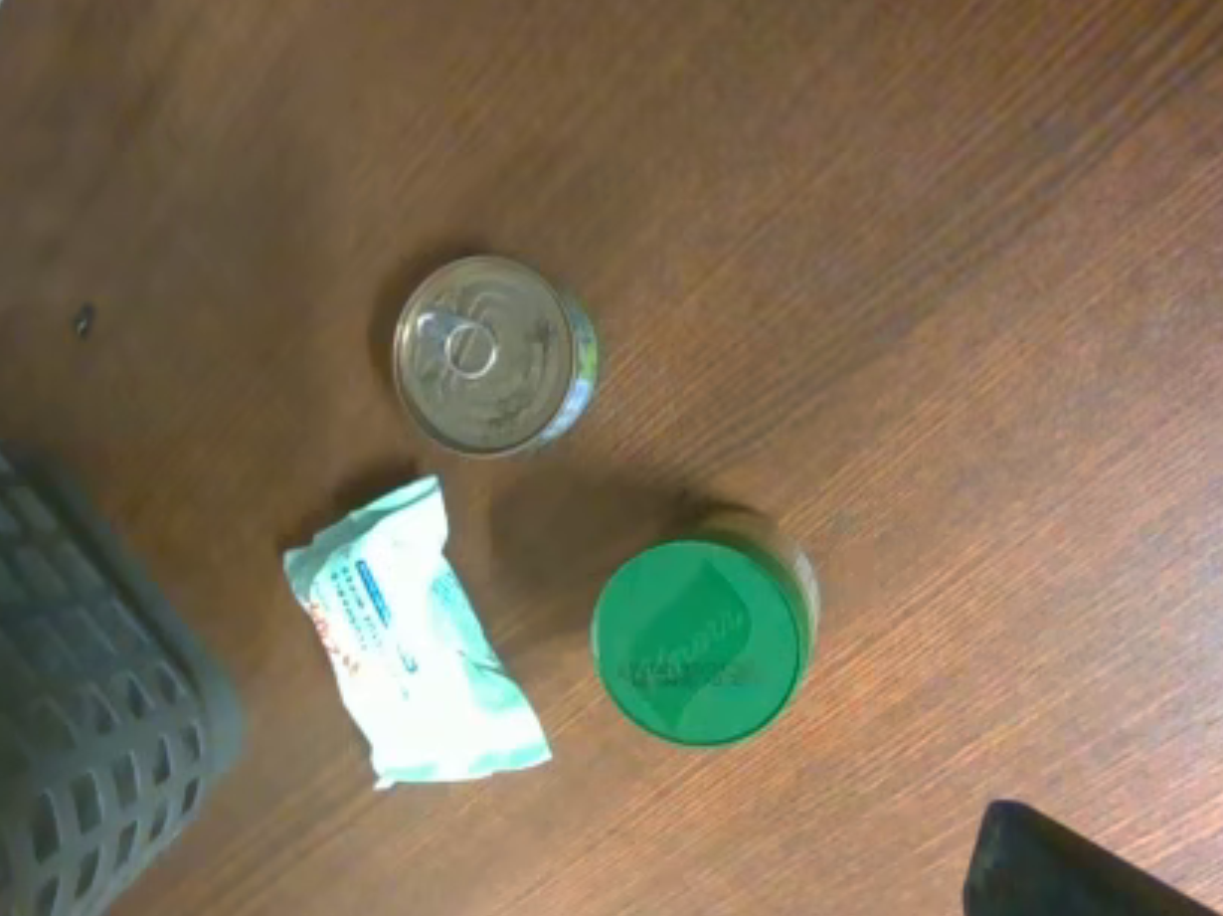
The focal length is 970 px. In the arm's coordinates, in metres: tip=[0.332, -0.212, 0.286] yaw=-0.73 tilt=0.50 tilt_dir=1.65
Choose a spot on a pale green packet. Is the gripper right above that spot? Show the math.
Pale green packet: pixel (428, 693)
Going straight down, the gripper lands at: (746, 549)
Offset right in the image: about -0.125 m
Offset up in the image: about -0.070 m
Image right, in the arm's axes = (cos(yaw), sin(yaw)) = (cos(-0.73), sin(-0.73)) = (0.745, -0.667)
Image up, in the arm's axes = (-sin(yaw), cos(yaw)) = (0.667, 0.745)
Move = offset right * image right + offset up * image up = -0.125 * (0.745, -0.667) + (-0.070) * (0.667, 0.745) = (-0.140, 0.031) m
Goal = tip + move = (0.332, -0.212) + (-0.140, 0.031) = (0.192, -0.181) m
Length of the move = sqrt((-0.140)^2 + 0.031^2) = 0.143 m
Lined up (within 0.02 m)? 0.143 >= 0.02, so no
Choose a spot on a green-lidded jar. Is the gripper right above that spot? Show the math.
Green-lidded jar: pixel (708, 604)
Going straight down, the gripper lands at: (746, 549)
Offset right in the image: about -0.010 m
Offset up in the image: about -0.016 m
Image right, in the arm's axes = (cos(yaw), sin(yaw)) = (cos(-0.73), sin(-0.73)) = (0.745, -0.667)
Image up, in the arm's axes = (-sin(yaw), cos(yaw)) = (0.667, 0.745)
Move = offset right * image right + offset up * image up = -0.010 * (0.745, -0.667) + (-0.016) * (0.667, 0.745) = (-0.018, -0.005) m
Goal = tip + move = (0.332, -0.212) + (-0.018, -0.005) = (0.314, -0.217) m
Length of the move = sqrt((-0.018)^2 + (-0.005)^2) = 0.019 m
Lined up (within 0.02 m)? 0.019 < 0.02, so yes
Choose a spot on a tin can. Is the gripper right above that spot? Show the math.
Tin can: pixel (496, 338)
Going straight down, the gripper lands at: (746, 549)
Offset right in the image: about -0.100 m
Offset up in the image: about 0.069 m
Image right, in the arm's axes = (cos(yaw), sin(yaw)) = (cos(-0.73), sin(-0.73)) = (0.745, -0.667)
Image up, in the arm's axes = (-sin(yaw), cos(yaw)) = (0.667, 0.745)
Move = offset right * image right + offset up * image up = -0.100 * (0.745, -0.667) + 0.069 * (0.667, 0.745) = (-0.028, 0.118) m
Goal = tip + move = (0.332, -0.212) + (-0.028, 0.118) = (0.304, -0.094) m
Length of the move = sqrt((-0.028)^2 + 0.118^2) = 0.121 m
Lined up (within 0.02 m)? 0.121 >= 0.02, so no
